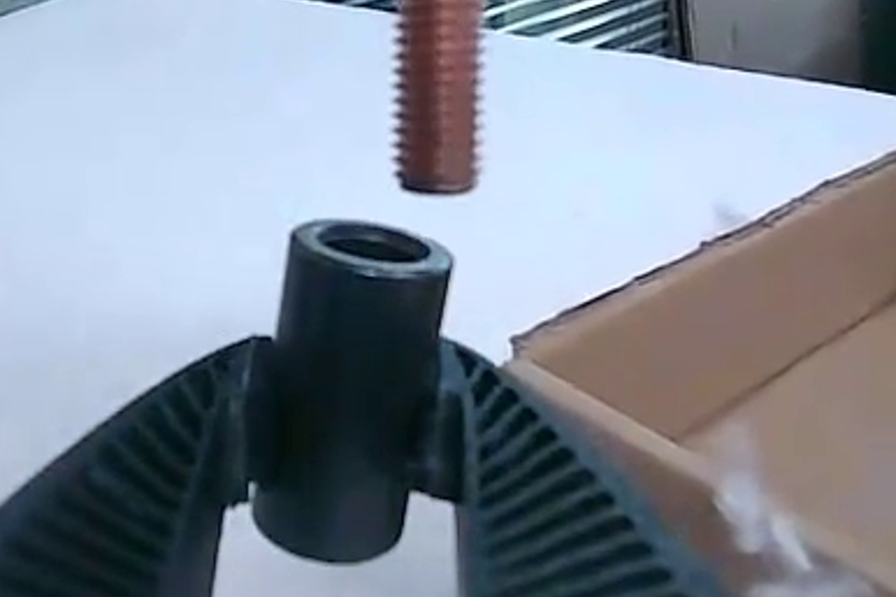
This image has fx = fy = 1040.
(1) For a two-finger grasp, how wide is the black sleeve?
Solution: 1.8 centimetres
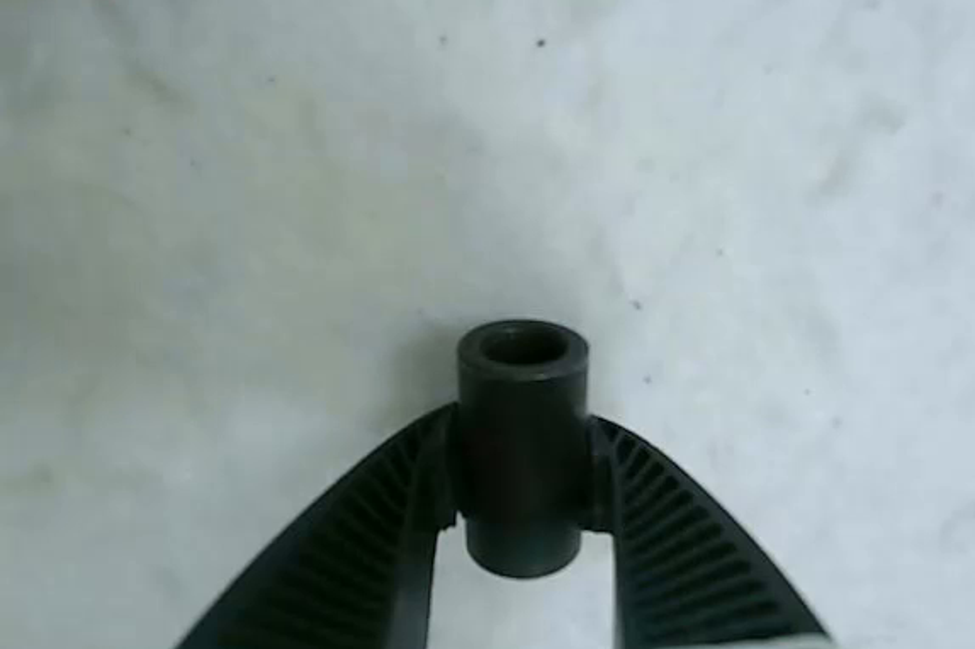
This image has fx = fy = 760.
(2) For a two-finger grasp, how wide is the black held sleeve?
Solution: 1.9 centimetres
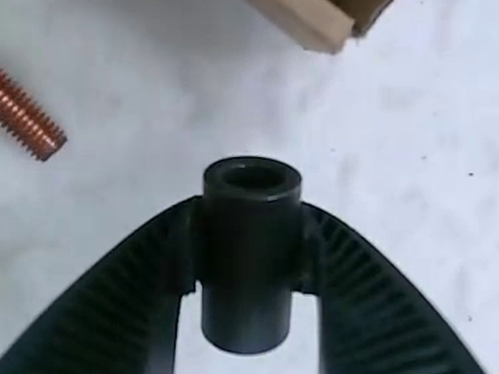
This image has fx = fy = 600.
(3) For a two-finger grasp, how wide is the short black cylindrical sleeve?
Solution: 1.8 centimetres
